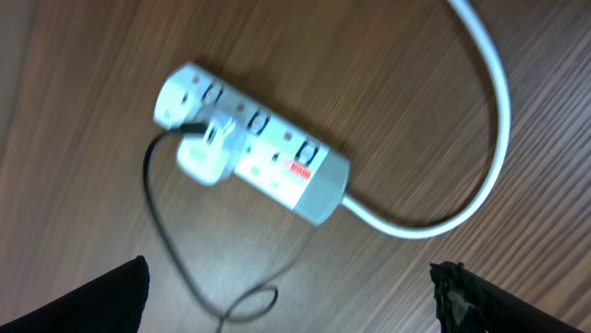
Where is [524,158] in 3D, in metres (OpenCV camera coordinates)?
(0.197, -0.006, 0.252)

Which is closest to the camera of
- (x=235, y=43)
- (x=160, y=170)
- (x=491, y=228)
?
(x=491, y=228)

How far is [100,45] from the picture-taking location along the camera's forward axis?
1.121 ft

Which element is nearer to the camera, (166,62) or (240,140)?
(240,140)

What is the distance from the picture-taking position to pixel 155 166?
13.64 inches

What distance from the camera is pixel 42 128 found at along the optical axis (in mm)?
381

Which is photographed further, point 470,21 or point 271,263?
point 271,263

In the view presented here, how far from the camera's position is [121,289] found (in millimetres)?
79

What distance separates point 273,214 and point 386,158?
0.13 metres

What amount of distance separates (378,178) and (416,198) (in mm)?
39

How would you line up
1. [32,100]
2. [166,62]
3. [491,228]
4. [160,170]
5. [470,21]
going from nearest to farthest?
[470,21] → [491,228] → [166,62] → [160,170] → [32,100]

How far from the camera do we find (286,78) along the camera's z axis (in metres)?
0.29

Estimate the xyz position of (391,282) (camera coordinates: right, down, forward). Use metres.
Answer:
(0.098, 0.116, 0.297)

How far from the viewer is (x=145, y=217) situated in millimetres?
361

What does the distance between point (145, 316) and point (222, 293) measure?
0.403ft

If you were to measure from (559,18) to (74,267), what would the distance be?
59.1cm

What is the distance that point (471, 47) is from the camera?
251 mm

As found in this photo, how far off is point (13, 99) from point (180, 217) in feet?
0.91

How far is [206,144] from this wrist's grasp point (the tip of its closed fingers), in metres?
0.19

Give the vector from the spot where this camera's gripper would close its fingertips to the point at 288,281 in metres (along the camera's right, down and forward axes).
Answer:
(-0.004, 0.091, 0.231)

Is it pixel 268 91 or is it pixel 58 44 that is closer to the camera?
pixel 268 91

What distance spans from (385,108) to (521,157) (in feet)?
0.40

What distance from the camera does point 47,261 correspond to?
414 mm

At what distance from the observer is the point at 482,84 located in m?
0.25

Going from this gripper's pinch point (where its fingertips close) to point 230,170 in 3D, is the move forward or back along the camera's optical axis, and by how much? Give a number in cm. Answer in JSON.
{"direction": "forward", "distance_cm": 19.3}

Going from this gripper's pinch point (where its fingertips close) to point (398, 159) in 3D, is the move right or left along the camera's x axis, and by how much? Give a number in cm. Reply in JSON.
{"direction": "right", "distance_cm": 9.9}

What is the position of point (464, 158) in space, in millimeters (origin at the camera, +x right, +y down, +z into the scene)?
(152, -6, 264)
